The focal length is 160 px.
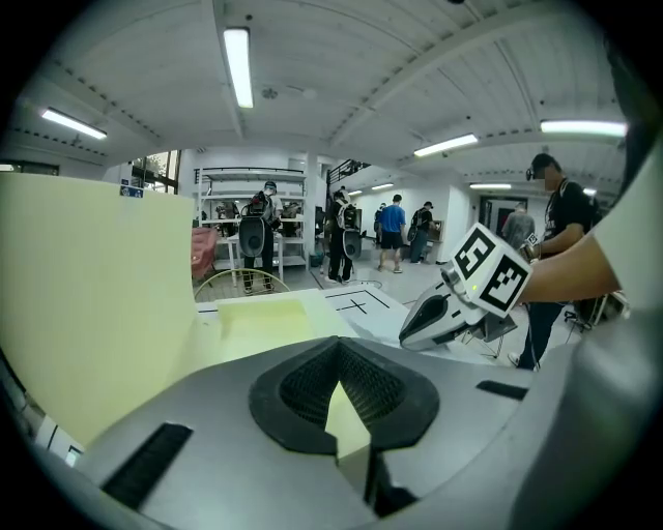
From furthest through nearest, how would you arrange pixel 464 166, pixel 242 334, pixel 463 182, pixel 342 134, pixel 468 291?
pixel 463 182 → pixel 464 166 → pixel 342 134 → pixel 242 334 → pixel 468 291

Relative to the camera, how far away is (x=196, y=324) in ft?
0.893

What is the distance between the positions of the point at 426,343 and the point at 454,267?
0.113m

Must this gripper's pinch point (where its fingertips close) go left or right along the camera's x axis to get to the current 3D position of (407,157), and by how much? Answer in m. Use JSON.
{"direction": "right", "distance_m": 1.860}

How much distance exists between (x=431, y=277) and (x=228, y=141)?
16.773ft

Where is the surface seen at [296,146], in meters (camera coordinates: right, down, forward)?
(-0.812, -2.454, 2.794)

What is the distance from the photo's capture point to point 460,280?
0.567 feet

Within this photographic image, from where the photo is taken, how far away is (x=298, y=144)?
279.7 cm

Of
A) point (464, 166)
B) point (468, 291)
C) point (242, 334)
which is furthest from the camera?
point (464, 166)

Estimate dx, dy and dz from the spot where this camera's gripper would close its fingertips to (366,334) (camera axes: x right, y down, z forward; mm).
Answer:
(55, 95, 190)

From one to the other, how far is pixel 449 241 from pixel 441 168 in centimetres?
216.0

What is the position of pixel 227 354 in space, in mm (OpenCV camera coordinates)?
(-196, 167, 226)

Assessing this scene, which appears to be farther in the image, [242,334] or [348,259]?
[348,259]

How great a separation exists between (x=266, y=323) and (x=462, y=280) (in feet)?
1.156

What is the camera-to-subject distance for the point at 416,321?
0.220 meters

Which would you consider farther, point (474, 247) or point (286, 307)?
point (286, 307)

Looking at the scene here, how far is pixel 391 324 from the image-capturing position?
1.105ft

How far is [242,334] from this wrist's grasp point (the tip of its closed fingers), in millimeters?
273

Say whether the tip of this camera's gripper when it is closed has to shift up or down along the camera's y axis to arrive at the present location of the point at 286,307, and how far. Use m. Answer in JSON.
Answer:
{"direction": "down", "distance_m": 0.043}

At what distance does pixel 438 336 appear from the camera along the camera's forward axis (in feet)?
0.582

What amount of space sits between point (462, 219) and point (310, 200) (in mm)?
4780

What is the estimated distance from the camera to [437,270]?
3.593 metres

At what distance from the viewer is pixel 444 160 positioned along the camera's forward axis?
9.991 feet

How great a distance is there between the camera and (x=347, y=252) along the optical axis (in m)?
2.305

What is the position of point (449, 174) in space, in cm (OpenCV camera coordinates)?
(322.8, -251.9, 351.2)

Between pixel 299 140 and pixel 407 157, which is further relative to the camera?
pixel 407 157

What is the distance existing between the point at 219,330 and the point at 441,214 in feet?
16.962
